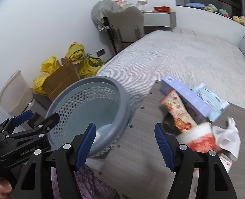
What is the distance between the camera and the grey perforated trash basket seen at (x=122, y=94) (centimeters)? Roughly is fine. 26 cm
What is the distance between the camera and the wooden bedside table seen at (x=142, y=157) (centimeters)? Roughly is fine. 18 cm
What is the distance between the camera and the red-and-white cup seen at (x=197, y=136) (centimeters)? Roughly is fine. 13 cm
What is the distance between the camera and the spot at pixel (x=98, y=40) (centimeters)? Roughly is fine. 143 cm
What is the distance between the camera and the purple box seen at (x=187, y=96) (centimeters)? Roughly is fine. 21 cm
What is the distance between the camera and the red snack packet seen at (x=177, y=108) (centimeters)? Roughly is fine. 19 cm
